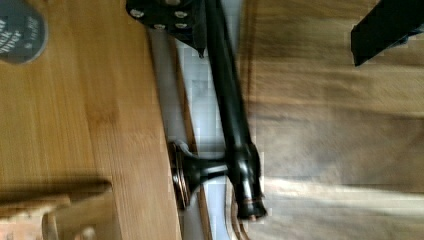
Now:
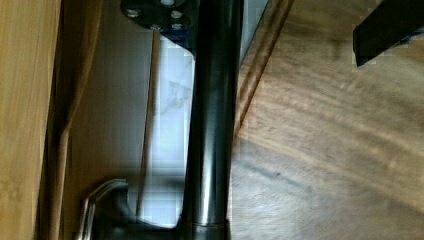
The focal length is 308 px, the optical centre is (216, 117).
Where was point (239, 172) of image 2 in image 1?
[256, 123]
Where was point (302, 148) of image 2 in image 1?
[292, 95]
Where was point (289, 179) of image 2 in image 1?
[290, 118]
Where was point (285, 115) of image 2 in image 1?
[275, 78]
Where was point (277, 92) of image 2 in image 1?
[265, 65]
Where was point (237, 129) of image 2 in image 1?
[247, 96]
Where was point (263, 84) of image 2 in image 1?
[254, 62]
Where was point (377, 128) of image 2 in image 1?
[336, 68]
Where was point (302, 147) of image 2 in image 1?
[292, 94]
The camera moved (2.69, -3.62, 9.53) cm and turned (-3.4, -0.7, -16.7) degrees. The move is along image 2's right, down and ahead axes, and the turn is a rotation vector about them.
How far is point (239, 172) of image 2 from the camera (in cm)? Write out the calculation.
Match in image 1: (256, 123)
Lens distortion: small
Without the rotation = (256, 123) rotated by (3.4, 0.7, 16.7) degrees = (259, 117)
Parallax in y = 117 - 172 = -55 px
Pixels from centre = 117 - 117 = 0 px
Depth = (focal length * move down - pixels from centre * move ahead) / parallax = (308 * (-3.62) - 0 * 9.53) / (-55) = (-1114.96 - 0) / (-55) = -1114.96 / (-55) = 20.3 cm
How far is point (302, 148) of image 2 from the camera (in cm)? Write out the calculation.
Match in image 1: (292, 95)
Lens distortion: small
Without the rotation = (292, 95) rotated by (3.4, 0.7, 16.7) degrees = (302, 100)
Parallax in y = 100 - 148 = -48 px
Pixels from centre = 100 - 117 = -17 px
Depth = (focal length * move down - pixels from centre * move ahead) / parallax = (308 * (-3.62) - (-17) * 9.53) / (-48) = (-1114.96 - (-162.01)) / (-48) = -952.95 / (-48) = 19.9 cm
